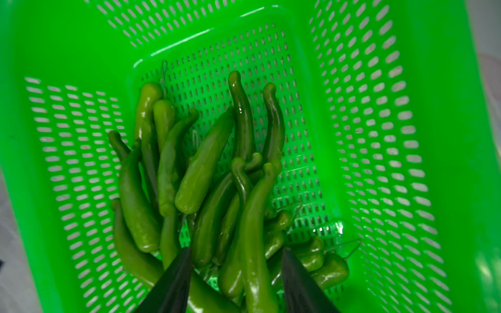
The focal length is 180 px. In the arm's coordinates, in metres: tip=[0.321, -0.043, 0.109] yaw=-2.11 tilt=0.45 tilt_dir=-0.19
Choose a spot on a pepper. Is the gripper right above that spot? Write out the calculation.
Pepper: at (197, 179)
Where the gripper would land: (247, 236)
Gap right in the image ~ -0.041 m
Gap up in the image ~ 0.033 m
Image right, in the arm's axes = (cos(yaw), sin(yaw)) = (cos(-2.11), sin(-2.11)) = (-0.513, -0.858)
Image up, in the arm's axes = (-sin(yaw), cos(yaw)) = (0.858, -0.513)
Move = gap right * image right + gap up * image up = -0.041 * (-0.513, -0.858) + 0.033 * (0.858, -0.513) = (0.049, 0.018) m
Target = tip + move = (0.321, -0.043) + (0.049, 0.018) = (0.370, -0.025) m
Distance to move = sqrt(0.049**2 + 0.018**2) = 0.052 m
Lined up (within 0.02 m)? 0.052 >= 0.02, so no
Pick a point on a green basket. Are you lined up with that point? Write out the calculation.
Green basket: at (390, 172)
Where the gripper would land: (247, 236)
Gap right in the image ~ 0.090 m
Gap up in the image ~ 0.041 m
Image right, in the arm's axes = (cos(yaw), sin(yaw)) = (cos(-2.11), sin(-2.11)) = (-0.513, -0.858)
Image up, in the arm's axes = (-sin(yaw), cos(yaw)) = (0.858, -0.513)
Move = gap right * image right + gap up * image up = 0.090 * (-0.513, -0.858) + 0.041 * (0.858, -0.513) = (-0.011, -0.098) m
Target = tip + move = (0.321, -0.043) + (-0.011, -0.098) = (0.310, -0.141) m
Distance to move = sqrt((-0.011)**2 + (-0.098)**2) = 0.099 m
Lined up (within 0.02 m)? 0.099 >= 0.02, so no
